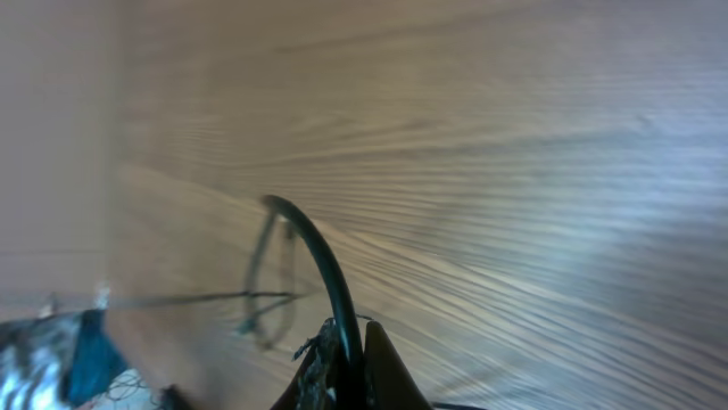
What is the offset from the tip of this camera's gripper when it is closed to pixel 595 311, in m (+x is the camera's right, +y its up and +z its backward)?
(0.163, -0.041, -0.160)

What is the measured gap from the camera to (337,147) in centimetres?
41.8

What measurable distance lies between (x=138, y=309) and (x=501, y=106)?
31.94 inches

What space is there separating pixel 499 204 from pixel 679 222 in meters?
0.112

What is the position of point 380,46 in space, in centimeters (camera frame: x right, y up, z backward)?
(2.0, 16.4, -38.5)

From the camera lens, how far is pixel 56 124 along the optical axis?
794 millimetres

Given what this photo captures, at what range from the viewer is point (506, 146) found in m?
0.298

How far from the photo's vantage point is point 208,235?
0.593m

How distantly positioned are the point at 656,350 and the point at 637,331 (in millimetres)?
13

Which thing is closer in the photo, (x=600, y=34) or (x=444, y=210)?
(x=600, y=34)

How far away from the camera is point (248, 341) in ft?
1.688

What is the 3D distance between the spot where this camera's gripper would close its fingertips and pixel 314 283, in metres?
0.349

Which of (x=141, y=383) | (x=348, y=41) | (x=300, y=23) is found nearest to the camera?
(x=348, y=41)

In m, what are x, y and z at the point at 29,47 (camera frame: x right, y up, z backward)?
(-0.673, 0.315, -0.742)

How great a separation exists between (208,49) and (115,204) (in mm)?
505

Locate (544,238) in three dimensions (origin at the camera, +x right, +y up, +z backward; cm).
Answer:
(13.8, -2.7, -27.7)

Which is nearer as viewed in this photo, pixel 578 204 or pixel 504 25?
pixel 578 204

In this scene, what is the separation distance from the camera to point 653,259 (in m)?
0.236

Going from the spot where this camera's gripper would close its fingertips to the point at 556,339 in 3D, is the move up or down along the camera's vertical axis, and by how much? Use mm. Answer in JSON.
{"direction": "down", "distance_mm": 66}

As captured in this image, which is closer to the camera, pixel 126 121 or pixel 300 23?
pixel 300 23

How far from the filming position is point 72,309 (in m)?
0.882

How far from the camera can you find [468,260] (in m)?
0.315

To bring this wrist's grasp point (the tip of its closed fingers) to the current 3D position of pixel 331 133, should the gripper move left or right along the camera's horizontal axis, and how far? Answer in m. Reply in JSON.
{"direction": "left", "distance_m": 0.034}

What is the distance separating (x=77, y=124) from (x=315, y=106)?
2.292 feet

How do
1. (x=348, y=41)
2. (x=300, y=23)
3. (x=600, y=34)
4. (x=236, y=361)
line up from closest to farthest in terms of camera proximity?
(x=600, y=34)
(x=348, y=41)
(x=300, y=23)
(x=236, y=361)

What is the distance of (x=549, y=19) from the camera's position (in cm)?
28.0

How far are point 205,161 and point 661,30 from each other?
588 millimetres
